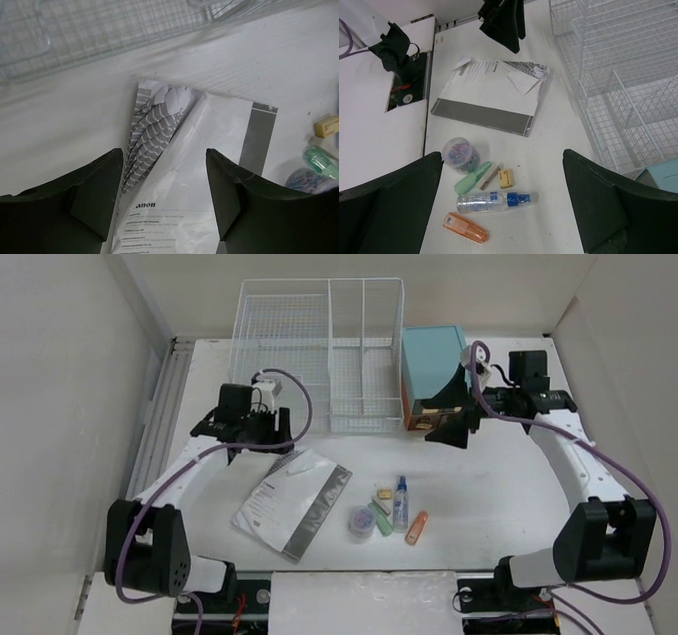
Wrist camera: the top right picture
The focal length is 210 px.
In this image, the bottle at (492, 201) sits on the gripper's left.
